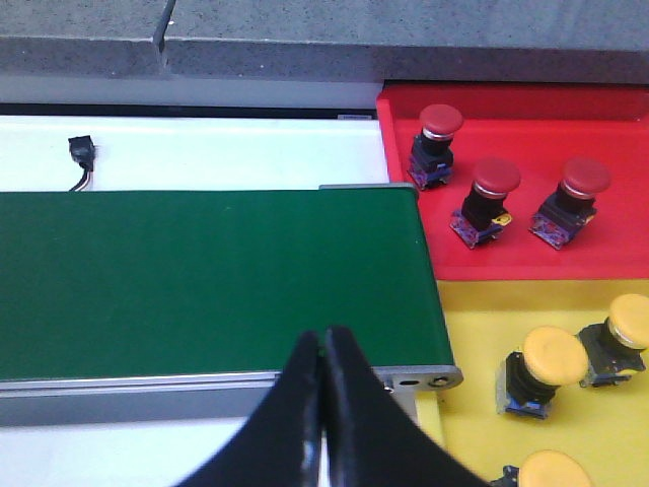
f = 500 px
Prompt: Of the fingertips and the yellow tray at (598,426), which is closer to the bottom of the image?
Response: The yellow tray at (598,426).

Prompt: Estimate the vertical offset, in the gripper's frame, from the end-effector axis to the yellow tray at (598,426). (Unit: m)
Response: 0.176 m down.

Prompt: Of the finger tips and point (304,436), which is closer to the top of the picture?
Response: The finger tips.

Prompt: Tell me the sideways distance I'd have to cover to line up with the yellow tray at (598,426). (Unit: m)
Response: 0.187 m to the right.

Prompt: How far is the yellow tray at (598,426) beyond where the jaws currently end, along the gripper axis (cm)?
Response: 18.1 cm.

